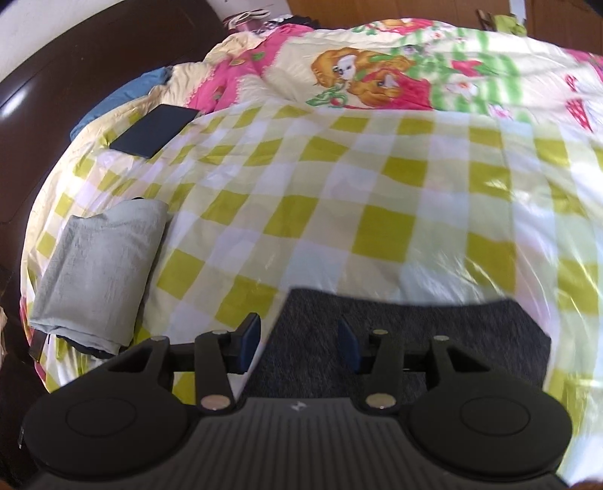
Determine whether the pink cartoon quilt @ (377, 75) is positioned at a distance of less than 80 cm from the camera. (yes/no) Yes.
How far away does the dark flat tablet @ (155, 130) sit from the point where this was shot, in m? I'd estimate 0.61 m.
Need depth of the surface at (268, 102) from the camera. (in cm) Close to 50 cm.
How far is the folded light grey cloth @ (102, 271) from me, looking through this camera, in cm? 29 cm or so.
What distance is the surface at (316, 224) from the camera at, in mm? Roughly 288 mm.
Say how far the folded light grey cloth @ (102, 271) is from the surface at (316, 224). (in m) My estimate is 0.27 m.
